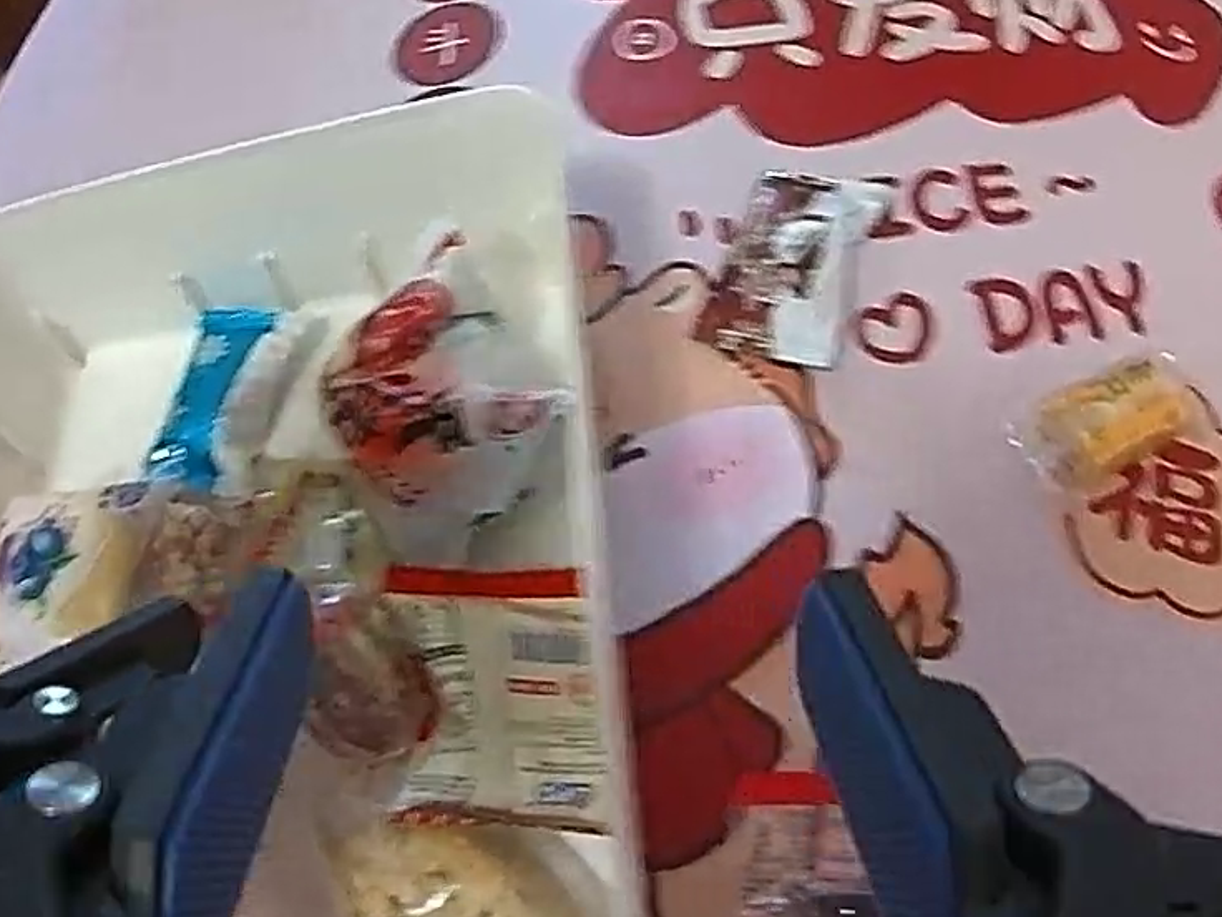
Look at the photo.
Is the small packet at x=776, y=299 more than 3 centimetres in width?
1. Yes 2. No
1
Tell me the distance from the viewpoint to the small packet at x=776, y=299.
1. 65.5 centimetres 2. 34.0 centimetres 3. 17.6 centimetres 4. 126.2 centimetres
2
